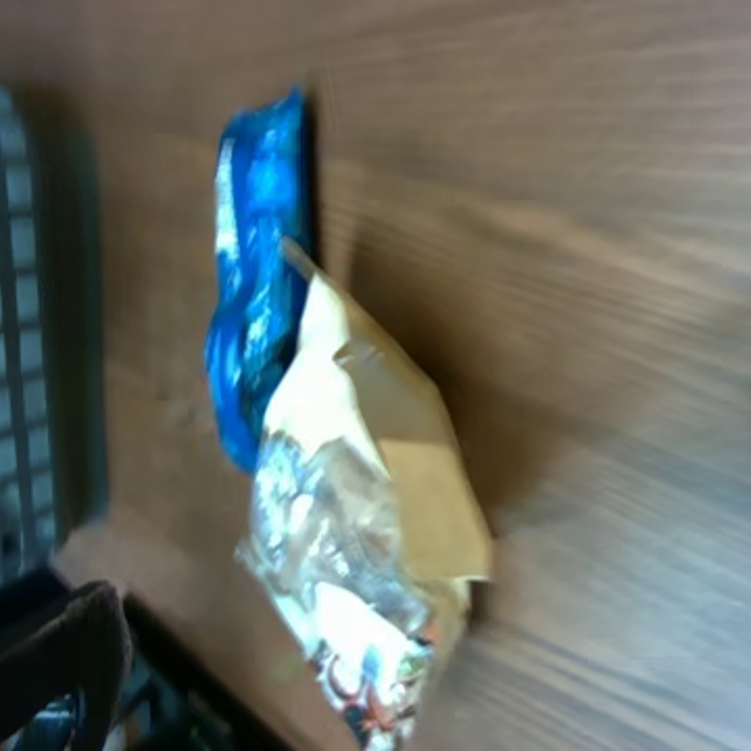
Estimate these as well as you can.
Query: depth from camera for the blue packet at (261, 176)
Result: 305 mm
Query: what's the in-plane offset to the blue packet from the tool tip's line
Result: left by 86 mm / up by 25 mm
